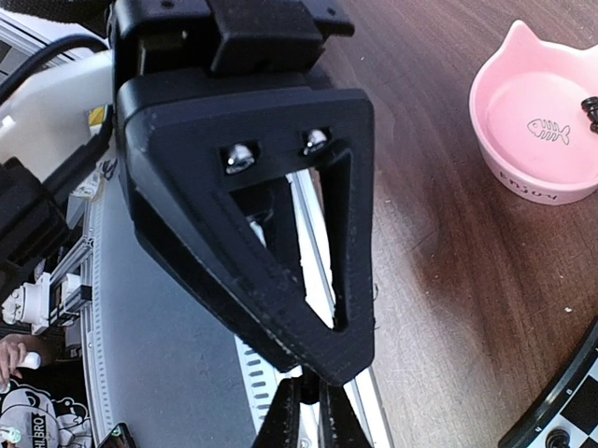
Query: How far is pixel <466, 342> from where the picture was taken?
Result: 0.195 meters
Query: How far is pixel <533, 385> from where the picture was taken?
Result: 0.159 meters
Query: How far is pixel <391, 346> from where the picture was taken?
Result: 0.224 meters
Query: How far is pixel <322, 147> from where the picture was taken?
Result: 0.081 meters
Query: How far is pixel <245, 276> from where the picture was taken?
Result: 0.067 meters
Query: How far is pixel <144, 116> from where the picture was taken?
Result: 0.055 meters
